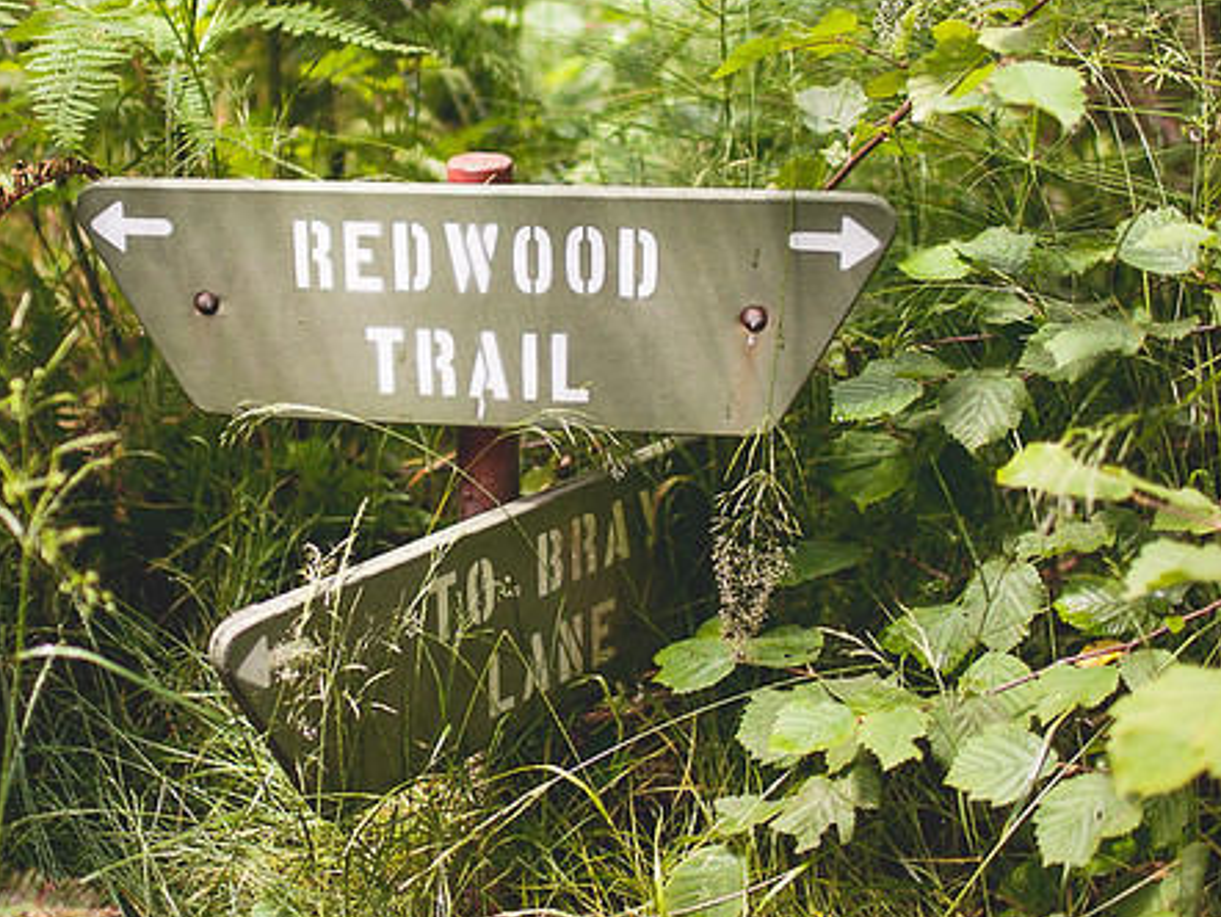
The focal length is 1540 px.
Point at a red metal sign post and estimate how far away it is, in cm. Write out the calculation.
Pixel: (468, 440)
Opposite edges: (479, 153), (487, 509)
Span in pixels = sqrt((487 - 479)^2 + (509 - 153)^2) = 356 px
True span ≈ 32.1 cm
Depth = focal length * true span / span in pixels = 1540 * 32.1 / 356 = 138.9 cm
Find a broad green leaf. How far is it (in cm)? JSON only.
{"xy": [1200, 736], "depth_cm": 81.0}
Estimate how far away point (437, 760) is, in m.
1.295
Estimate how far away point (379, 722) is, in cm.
123.8
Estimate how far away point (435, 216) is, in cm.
125.3
